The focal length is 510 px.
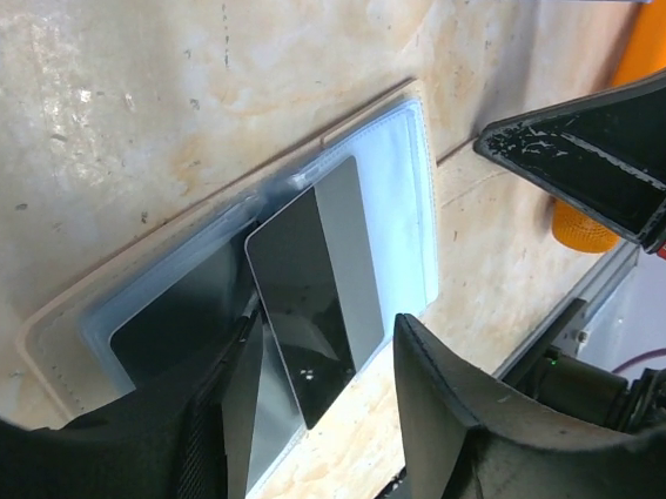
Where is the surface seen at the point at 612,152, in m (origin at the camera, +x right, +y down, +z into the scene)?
(0.116, -0.040, 0.212)

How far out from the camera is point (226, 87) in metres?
0.14

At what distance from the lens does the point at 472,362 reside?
0.33m

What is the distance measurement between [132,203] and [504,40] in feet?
0.64

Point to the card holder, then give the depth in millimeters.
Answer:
(398, 203), 203 millimeters

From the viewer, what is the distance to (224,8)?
0.13m

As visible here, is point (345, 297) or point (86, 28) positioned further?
point (345, 297)

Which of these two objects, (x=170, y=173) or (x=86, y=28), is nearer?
(x=86, y=28)

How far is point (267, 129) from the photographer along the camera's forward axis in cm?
15.0

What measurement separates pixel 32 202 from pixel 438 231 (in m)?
0.18

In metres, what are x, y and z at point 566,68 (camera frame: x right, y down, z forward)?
(0.138, -0.107, 0.303)

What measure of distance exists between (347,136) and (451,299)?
135 millimetres

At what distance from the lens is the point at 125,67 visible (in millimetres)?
114

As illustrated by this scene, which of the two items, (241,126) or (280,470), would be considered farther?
(280,470)

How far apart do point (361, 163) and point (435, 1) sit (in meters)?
0.07

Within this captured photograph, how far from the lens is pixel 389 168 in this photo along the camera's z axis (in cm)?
19.2

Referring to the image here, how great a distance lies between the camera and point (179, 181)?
5.22 inches

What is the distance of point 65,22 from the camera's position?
10.3cm
